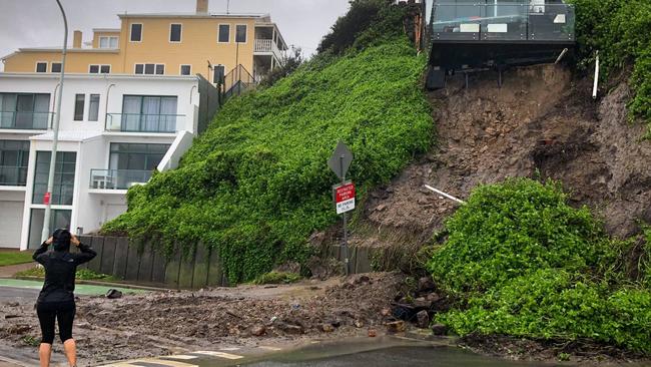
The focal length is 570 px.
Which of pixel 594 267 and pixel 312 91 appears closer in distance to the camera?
pixel 594 267

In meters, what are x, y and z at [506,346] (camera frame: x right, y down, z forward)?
(2.62, 2.36, 8.33)

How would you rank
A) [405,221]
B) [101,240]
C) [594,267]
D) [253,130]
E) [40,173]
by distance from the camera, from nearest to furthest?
[594,267], [405,221], [101,240], [253,130], [40,173]

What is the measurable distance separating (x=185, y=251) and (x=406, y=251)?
8071 mm

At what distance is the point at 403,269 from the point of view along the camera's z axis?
40.0 ft

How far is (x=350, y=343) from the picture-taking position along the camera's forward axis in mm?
8492

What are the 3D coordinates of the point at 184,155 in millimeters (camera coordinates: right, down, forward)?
(-6720, -1315, 27406)

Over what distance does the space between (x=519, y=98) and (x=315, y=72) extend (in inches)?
533

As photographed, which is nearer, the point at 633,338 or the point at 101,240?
the point at 633,338

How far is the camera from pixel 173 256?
18.3 meters

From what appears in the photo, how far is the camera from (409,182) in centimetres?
1662

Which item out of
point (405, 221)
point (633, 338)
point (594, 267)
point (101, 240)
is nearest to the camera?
point (633, 338)

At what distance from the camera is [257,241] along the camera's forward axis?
54.9 feet

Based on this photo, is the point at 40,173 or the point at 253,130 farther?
the point at 40,173

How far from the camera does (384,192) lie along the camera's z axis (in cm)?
1648

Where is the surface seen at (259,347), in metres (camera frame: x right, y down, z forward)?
(-0.92, 2.29, 8.01)

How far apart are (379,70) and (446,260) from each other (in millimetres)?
15114

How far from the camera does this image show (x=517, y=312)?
9000mm

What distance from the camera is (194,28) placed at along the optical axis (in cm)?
4384

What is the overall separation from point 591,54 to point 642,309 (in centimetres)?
1143

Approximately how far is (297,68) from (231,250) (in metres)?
17.8

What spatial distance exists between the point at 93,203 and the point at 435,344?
86.6 feet

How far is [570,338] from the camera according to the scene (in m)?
8.12
